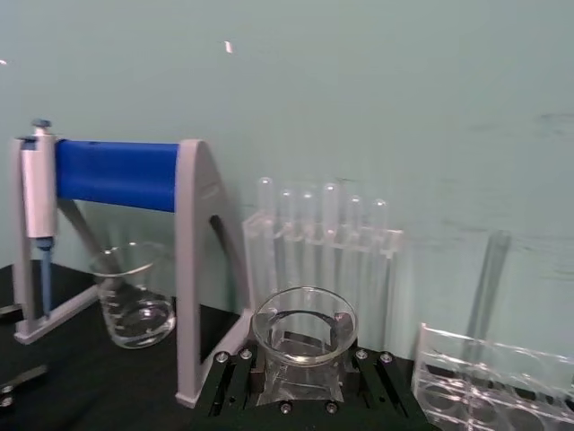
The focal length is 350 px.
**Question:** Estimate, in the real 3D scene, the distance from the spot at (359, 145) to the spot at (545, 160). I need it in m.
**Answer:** Estimated: 0.159 metres.

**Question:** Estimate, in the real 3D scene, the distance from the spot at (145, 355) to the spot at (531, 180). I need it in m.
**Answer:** Estimated: 0.471 metres.

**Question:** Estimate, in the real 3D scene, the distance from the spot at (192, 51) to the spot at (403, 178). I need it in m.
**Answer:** Estimated: 0.275 metres.

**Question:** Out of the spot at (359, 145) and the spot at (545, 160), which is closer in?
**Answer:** It's the spot at (545, 160).

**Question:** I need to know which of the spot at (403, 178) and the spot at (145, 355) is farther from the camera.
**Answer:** That's the spot at (145, 355).

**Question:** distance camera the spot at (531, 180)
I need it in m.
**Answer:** Close to 0.303 metres.

